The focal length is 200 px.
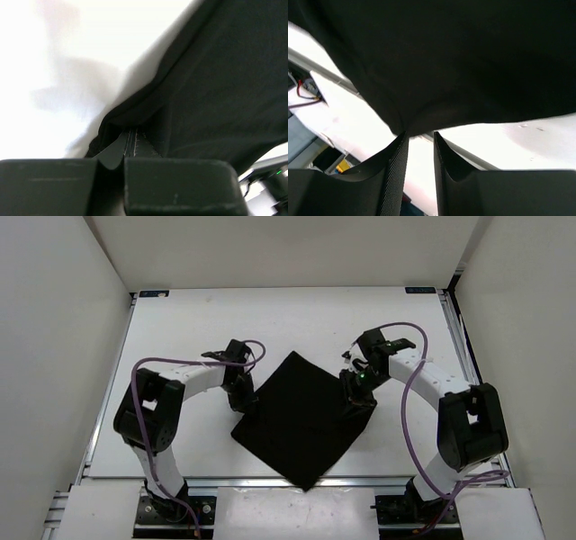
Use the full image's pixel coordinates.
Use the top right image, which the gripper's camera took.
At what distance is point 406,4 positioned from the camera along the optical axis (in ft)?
0.551

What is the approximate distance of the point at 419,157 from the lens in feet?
1.324

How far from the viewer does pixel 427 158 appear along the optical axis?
38.0cm

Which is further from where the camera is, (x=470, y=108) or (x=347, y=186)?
(x=470, y=108)

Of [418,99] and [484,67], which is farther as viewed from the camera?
[418,99]

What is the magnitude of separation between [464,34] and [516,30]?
0.133 ft

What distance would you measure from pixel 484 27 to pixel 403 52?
93mm

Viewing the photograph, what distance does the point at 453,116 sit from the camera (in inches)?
9.12

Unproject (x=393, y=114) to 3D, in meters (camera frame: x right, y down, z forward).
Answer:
(-0.062, 0.011, 0.312)

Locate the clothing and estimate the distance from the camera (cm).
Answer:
(458, 55), 17.6 cm

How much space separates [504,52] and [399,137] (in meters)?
0.102

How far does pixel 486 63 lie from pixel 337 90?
33.3 centimetres

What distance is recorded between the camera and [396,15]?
0.181 metres

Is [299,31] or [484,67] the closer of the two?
[484,67]

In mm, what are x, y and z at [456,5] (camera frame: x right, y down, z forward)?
(18, -76, 147)

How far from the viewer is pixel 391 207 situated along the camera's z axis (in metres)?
0.085

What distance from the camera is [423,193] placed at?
0.600 m

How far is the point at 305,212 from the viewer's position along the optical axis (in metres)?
0.032
